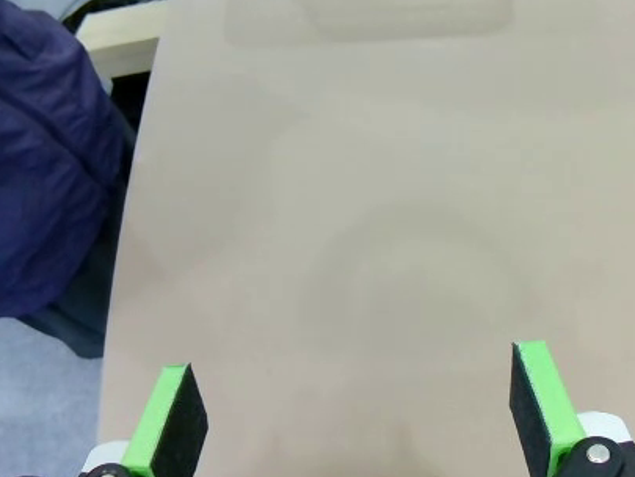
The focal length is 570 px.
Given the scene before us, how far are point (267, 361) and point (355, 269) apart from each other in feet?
0.37

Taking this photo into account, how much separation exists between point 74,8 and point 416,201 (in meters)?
2.00

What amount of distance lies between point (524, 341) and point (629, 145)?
0.23m

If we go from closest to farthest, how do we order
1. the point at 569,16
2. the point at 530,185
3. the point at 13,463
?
the point at 530,185 → the point at 569,16 → the point at 13,463

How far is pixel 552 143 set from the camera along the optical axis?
521 mm

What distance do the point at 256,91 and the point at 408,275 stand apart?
25.7 centimetres

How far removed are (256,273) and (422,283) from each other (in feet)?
0.49

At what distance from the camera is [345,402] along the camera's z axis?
463 mm

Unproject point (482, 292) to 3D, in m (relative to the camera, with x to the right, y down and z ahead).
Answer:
(0.142, 0.048, 0.480)

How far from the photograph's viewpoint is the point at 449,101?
554mm

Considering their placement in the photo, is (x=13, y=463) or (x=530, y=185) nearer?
(x=530, y=185)

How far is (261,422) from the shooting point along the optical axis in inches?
18.36

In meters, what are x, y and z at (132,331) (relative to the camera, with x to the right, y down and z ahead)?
(-0.174, 0.088, 0.513)

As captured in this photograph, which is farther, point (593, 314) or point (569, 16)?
point (569, 16)

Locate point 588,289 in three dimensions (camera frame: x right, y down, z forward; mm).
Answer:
(239, 47, 465)

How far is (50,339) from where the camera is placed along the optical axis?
1.52 metres

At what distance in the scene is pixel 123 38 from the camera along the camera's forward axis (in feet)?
5.14

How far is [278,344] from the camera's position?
0.49 meters

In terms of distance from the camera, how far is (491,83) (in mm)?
555

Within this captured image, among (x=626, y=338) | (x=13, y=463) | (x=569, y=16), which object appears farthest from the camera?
(x=13, y=463)

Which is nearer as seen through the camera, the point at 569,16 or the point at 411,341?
the point at 411,341

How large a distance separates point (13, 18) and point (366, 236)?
43.5 centimetres

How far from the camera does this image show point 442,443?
1.440 ft
